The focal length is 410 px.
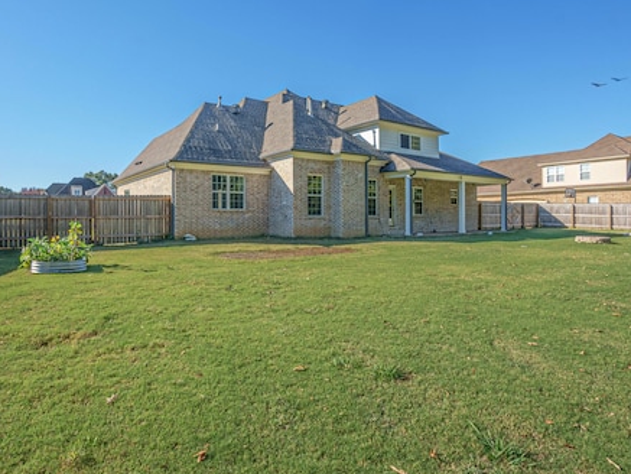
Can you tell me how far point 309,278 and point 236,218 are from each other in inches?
416

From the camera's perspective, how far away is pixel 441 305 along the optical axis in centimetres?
611

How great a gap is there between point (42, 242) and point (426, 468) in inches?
357

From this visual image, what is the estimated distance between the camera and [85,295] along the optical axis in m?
6.17

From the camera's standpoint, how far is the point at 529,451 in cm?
282

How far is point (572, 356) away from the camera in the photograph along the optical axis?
4.43 meters

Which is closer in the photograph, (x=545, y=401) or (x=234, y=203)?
(x=545, y=401)

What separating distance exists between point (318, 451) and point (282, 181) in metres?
15.8

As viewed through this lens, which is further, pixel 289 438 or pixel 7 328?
pixel 7 328

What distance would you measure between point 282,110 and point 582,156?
25.2m

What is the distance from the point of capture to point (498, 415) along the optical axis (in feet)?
10.5

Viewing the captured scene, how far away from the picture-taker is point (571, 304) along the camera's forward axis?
648 cm

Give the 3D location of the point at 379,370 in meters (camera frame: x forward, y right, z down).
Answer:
(3.81, 0.56, 1.20)

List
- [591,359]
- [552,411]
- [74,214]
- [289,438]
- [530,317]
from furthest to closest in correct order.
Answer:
[74,214] → [530,317] → [591,359] → [552,411] → [289,438]

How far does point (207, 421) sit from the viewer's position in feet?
9.55

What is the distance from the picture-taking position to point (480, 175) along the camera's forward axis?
75.4 feet

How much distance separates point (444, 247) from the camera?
1414cm

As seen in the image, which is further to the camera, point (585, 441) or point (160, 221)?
point (160, 221)

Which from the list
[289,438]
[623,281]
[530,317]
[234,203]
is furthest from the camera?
[234,203]

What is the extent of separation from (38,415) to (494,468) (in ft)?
10.0

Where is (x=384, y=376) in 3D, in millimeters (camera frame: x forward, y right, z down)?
(3722, 595, 1216)

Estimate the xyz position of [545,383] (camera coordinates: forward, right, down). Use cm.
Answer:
(379, 198, 126)

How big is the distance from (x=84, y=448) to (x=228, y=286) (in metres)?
4.54
